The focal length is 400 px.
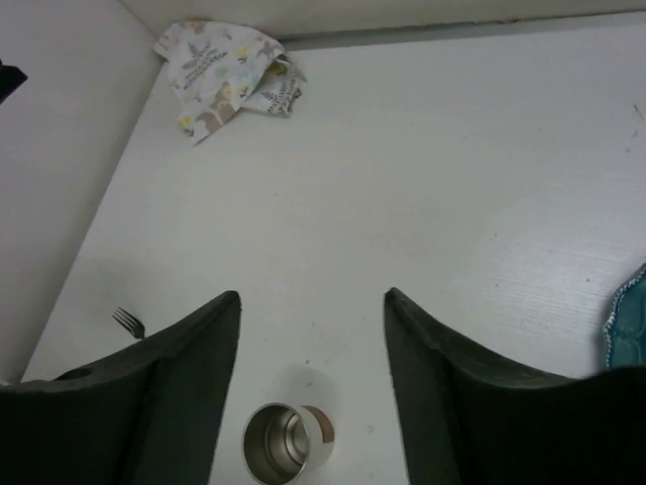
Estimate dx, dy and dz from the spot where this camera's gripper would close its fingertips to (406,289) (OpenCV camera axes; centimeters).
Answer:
(10.1, 3.3, 32.3)

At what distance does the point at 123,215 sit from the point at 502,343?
0.663 metres

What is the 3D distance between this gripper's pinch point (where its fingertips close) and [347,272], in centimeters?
36.3

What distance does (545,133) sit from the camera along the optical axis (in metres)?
0.471

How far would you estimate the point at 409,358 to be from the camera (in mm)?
104

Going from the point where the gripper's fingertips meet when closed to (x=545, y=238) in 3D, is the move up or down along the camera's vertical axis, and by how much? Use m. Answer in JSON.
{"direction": "up", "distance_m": 0.026}

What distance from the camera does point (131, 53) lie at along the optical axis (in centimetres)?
80.0

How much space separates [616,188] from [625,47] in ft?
0.614

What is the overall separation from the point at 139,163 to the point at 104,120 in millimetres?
113

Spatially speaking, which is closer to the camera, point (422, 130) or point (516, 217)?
point (516, 217)

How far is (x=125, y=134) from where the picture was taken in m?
0.818

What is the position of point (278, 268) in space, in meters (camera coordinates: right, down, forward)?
(-0.065, 0.032, 0.556)

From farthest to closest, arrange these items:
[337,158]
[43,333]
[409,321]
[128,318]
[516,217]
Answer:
[43,333] → [128,318] → [337,158] → [516,217] → [409,321]

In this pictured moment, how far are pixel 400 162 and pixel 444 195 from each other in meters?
0.080

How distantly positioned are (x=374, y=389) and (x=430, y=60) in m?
0.462

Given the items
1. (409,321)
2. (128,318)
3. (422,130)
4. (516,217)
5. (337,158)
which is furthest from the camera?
(128,318)

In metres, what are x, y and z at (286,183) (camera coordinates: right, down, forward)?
(-0.058, -0.093, 0.602)

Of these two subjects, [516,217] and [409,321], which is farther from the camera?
[516,217]

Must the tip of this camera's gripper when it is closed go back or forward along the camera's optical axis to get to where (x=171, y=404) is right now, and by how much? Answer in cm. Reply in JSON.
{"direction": "back", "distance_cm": 6.7}

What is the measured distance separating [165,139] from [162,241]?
0.726 feet

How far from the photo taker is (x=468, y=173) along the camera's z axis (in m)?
0.489

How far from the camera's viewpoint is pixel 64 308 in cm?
71.6

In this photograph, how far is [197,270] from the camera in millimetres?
616

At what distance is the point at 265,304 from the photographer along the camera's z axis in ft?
1.790

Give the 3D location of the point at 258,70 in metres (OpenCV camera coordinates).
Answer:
(-0.112, -0.297, 0.674)

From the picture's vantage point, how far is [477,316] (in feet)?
1.417

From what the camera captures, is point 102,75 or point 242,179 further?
point 102,75
